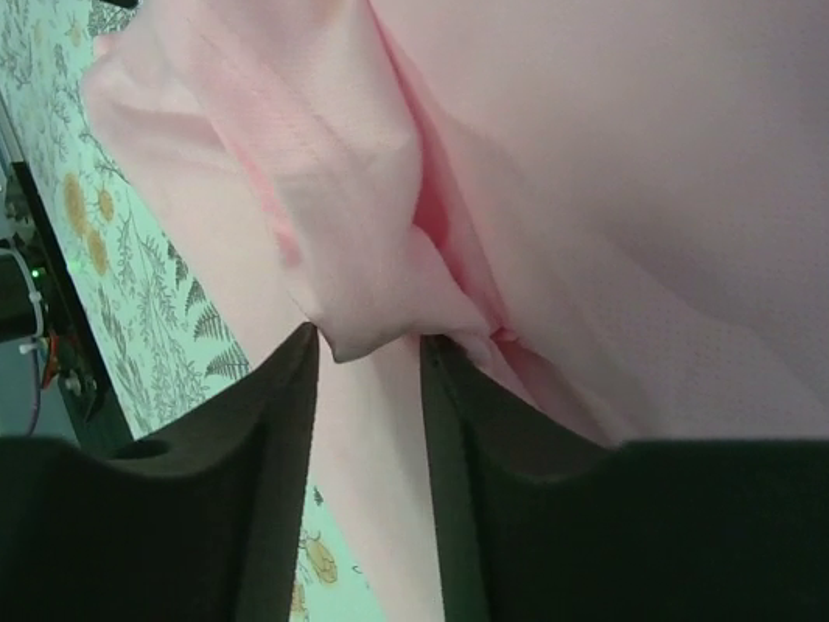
Operator: Would the hand remain short of the pink fabric at pixel x=526, y=117 following a 5.6 cm forward move along its axis?
Robot: no
Operator: Is the pink fabric at pixel x=526, y=117 to the gripper's left or to its right?
Robot: right
